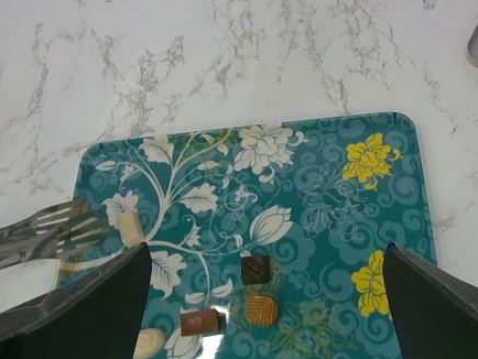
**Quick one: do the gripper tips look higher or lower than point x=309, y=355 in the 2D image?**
Higher.

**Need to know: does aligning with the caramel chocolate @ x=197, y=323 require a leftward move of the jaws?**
Yes

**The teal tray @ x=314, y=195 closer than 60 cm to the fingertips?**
Yes

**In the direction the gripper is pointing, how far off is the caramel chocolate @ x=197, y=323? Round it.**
Approximately 3 in.

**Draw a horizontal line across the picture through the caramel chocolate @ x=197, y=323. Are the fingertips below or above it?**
Above.

